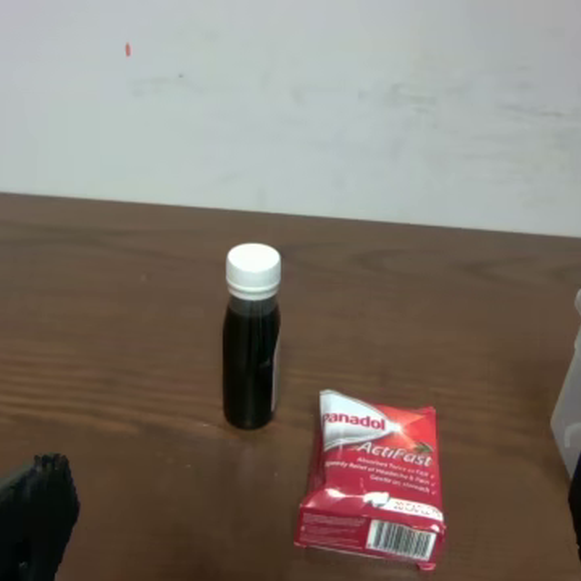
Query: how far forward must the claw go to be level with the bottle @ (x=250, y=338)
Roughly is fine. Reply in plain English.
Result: 180 millimeters along the approach axis.
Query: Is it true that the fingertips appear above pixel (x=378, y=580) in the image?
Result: Yes.
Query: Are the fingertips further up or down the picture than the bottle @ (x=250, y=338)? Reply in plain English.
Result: The fingertips are further down in the picture.
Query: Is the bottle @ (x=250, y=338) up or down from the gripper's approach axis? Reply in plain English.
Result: The gripper should go down.
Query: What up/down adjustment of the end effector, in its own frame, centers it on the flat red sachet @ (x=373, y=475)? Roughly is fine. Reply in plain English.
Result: The gripper should go 123 millimeters down.
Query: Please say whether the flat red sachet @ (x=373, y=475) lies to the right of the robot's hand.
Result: Yes
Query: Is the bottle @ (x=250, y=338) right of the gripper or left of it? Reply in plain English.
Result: The answer is left.
